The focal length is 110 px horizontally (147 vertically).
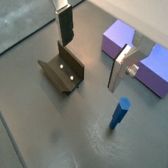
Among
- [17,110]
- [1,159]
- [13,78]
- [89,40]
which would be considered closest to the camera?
[1,159]

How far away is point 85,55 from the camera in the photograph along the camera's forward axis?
405 millimetres

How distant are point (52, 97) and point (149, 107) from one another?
0.29 meters

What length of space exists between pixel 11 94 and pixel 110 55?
1.110ft

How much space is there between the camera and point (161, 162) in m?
0.26

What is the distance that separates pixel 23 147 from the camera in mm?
271

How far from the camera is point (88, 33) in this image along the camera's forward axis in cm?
45.8

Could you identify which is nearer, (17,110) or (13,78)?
(17,110)

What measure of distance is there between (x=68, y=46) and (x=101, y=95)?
0.20 metres

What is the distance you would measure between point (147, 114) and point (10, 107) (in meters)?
0.39

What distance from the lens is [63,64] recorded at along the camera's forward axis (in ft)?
1.24

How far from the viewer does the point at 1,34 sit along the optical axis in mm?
393

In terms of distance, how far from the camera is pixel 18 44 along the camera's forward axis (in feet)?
1.40

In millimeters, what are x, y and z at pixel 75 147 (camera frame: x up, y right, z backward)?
(-118, -22, -273)

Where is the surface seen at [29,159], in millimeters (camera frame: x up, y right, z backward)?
(-135, -129, -259)

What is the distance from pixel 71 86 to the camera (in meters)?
0.34

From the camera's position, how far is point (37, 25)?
0.46 metres

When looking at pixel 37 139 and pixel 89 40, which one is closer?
pixel 37 139

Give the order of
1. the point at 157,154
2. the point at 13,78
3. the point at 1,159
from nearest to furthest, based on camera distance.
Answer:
the point at 1,159 → the point at 157,154 → the point at 13,78

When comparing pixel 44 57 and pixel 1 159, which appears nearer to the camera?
pixel 1 159

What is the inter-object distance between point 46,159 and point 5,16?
1.310ft

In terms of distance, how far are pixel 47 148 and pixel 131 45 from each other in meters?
0.33

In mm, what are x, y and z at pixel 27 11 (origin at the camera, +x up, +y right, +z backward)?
(219, -226, -434)
